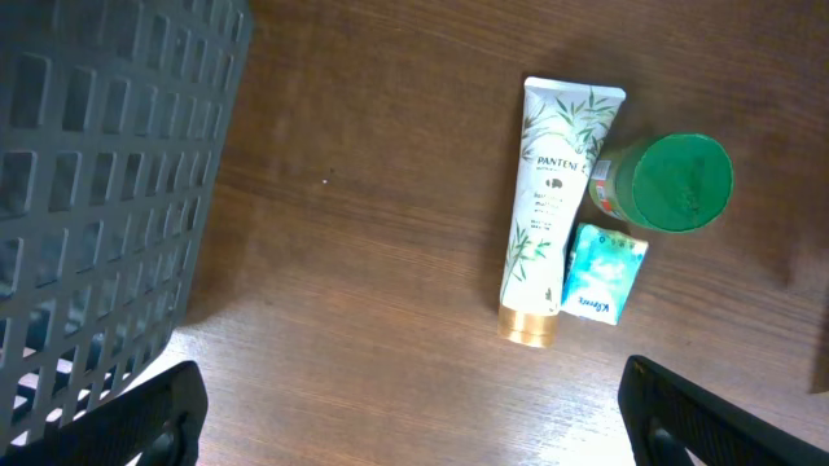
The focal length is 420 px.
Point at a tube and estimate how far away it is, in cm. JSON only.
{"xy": [571, 109], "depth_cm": 32.6}
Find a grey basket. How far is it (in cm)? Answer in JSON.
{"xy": [122, 66], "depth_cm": 19.5}
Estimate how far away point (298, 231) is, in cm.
37.6
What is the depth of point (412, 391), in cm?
39.4
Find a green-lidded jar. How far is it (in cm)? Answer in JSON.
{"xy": [661, 187], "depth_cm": 27.4}
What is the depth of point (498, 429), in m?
0.396
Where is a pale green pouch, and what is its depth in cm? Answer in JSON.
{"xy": [609, 254], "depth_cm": 33.6}
